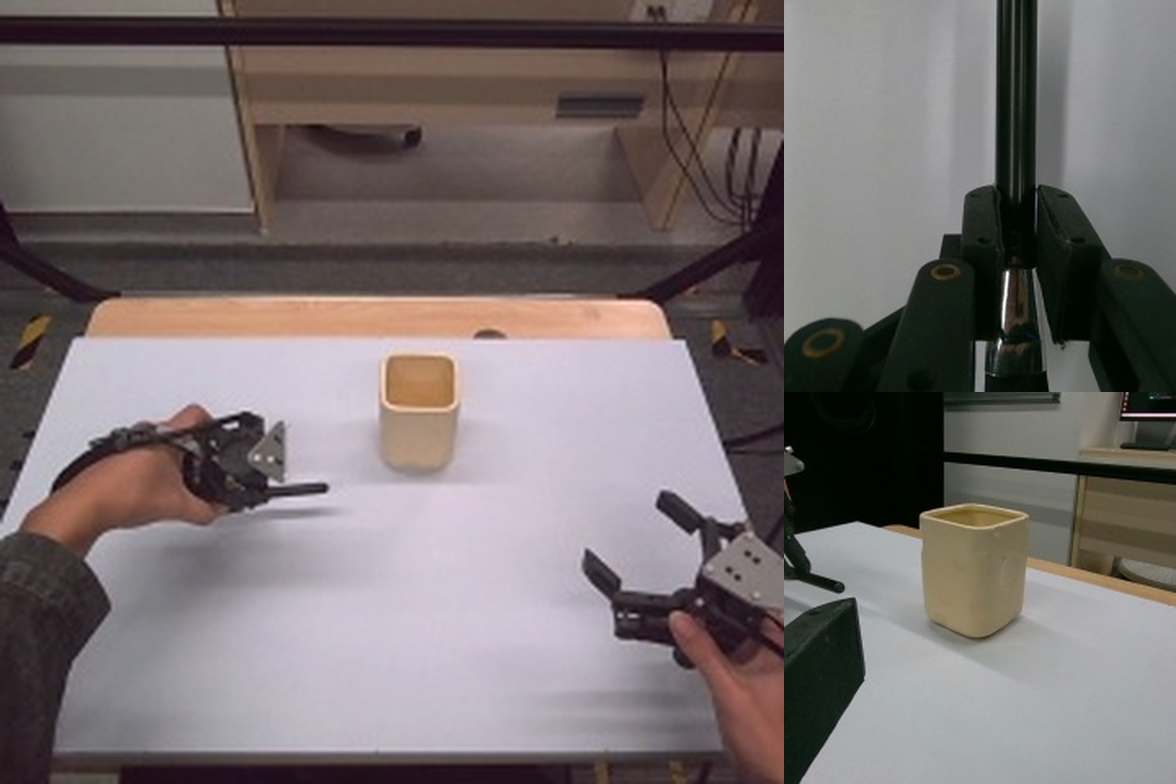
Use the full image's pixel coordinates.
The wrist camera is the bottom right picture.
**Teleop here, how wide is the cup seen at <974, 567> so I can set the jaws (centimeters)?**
approximately 9.7 centimetres

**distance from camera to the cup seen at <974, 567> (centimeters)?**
approximately 29.5 centimetres

